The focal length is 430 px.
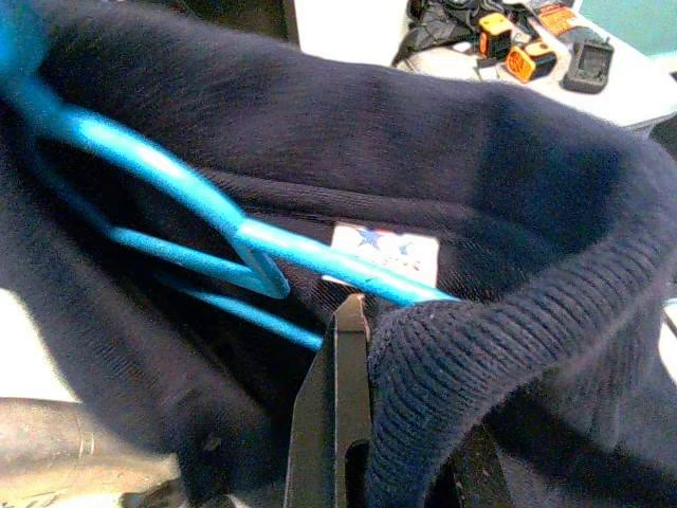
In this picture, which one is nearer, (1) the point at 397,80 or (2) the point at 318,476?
(2) the point at 318,476

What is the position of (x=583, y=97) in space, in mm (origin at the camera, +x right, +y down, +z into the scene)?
(518, -317, 887)

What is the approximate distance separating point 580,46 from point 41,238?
1123 mm

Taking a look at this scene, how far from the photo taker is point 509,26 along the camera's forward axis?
90.7cm

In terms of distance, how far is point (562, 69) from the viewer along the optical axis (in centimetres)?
92.6

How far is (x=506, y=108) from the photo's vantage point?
0.281 ft

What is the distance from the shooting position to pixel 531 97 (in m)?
0.083

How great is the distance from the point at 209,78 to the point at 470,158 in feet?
0.186

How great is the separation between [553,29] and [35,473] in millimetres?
1208

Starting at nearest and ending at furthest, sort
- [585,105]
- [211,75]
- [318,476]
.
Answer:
[318,476], [211,75], [585,105]

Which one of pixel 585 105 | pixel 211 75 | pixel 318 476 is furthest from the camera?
pixel 585 105

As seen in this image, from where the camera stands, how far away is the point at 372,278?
8.2 centimetres

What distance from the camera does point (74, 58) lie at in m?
0.076

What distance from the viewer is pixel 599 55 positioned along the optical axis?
0.909 meters

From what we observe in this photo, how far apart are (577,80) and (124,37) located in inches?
40.01

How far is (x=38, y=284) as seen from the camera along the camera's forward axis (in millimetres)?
83

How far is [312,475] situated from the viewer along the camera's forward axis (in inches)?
2.39

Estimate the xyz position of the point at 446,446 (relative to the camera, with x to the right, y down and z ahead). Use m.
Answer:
(0.015, 0.026, 0.057)

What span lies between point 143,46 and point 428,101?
2.20 inches

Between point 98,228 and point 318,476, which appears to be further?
point 98,228

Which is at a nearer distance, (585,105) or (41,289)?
(41,289)

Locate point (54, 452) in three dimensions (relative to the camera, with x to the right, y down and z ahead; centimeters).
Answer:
(-24.7, 17.8, 37.6)

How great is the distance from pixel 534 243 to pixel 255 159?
0.063 m
